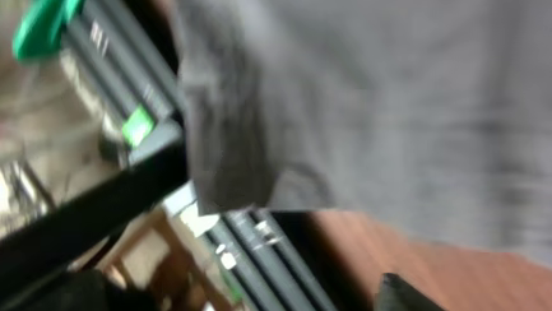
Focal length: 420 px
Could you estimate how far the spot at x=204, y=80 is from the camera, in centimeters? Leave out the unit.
19.7
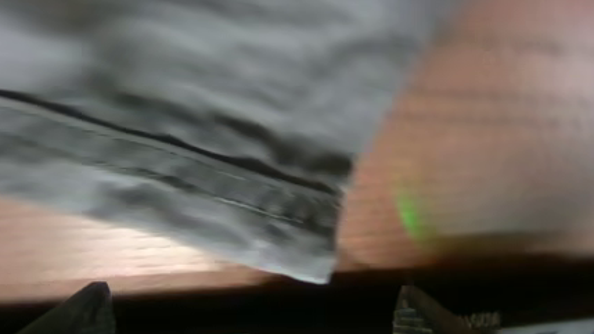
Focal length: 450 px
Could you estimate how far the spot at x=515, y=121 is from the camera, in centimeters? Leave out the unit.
14.4
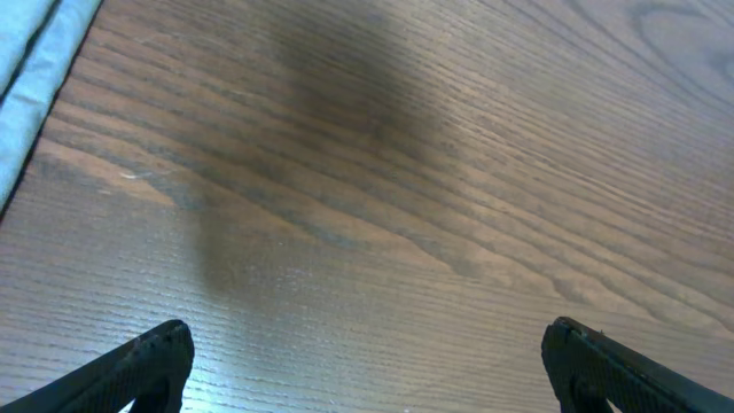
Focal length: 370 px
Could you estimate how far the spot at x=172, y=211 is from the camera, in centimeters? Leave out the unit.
18.6
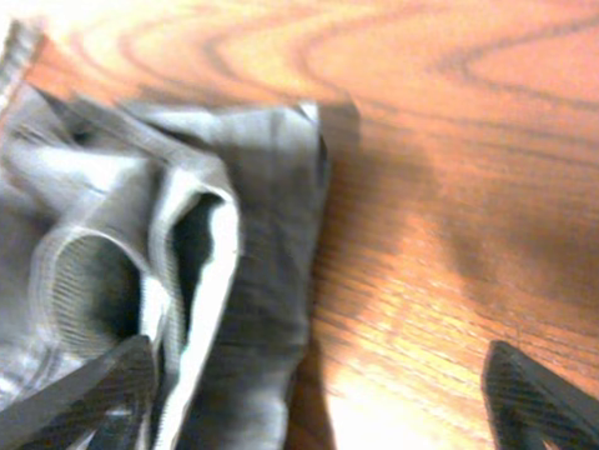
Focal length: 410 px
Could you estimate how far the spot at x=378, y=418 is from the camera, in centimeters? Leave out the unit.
18.8
